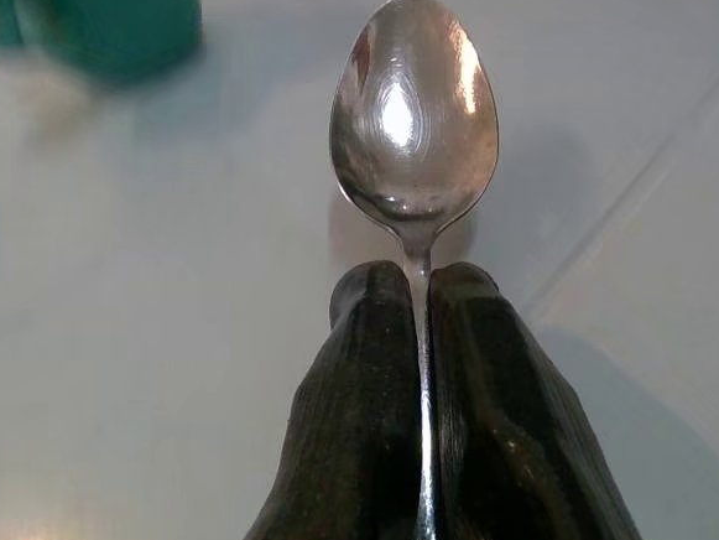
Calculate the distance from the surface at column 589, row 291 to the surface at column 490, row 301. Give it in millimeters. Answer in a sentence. They're about 55 millimetres apart.
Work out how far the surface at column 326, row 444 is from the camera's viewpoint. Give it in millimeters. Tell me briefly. Looks like 59 millimetres.
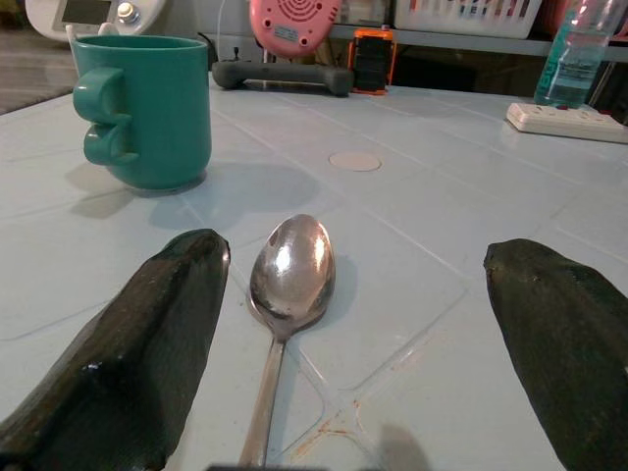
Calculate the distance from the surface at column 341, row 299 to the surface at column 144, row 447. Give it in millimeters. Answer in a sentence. They're about 136 millimetres apart.
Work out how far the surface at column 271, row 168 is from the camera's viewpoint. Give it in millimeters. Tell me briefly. Looks like 324 millimetres.
